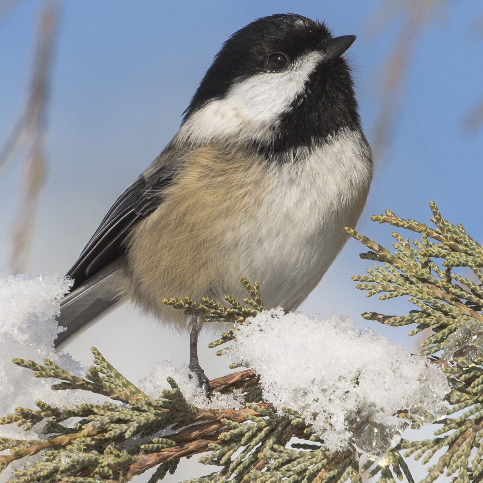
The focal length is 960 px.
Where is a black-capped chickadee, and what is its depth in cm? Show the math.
Position in the image: (239, 186)
Edge pixels: (61, 341), (352, 37)
Apparent span = sqrt((352 - 61)^2 + (341 - 37)^2) = 421 px
True span ≈ 12.3 cm
Depth = focal length * true span / apparent span = 960 * 12.3 / 421 = 28.0 cm
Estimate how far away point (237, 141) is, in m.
0.277
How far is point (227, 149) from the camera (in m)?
0.276
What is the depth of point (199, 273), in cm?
26.7
